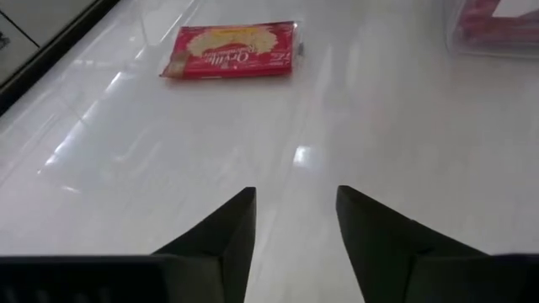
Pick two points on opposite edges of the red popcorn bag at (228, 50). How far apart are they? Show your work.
True span ≈ 16.3 cm
Edge pixels: (171, 54), (300, 47)
Span in pixels = √((300 − 171)² + (54 − 47)²) = 129 px
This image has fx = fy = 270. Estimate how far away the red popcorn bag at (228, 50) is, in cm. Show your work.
Distance = focal length × true span ÷ span in pixels = 270 × 16.3 ÷ 129 = 34.1 cm
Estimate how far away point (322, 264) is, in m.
0.21
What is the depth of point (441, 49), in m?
0.32
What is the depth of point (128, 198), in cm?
25.5
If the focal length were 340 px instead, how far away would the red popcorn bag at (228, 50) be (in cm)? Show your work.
Distance = focal length × true span ÷ span in pixels = 340 × 16.3 ÷ 129 = 43.0 cm
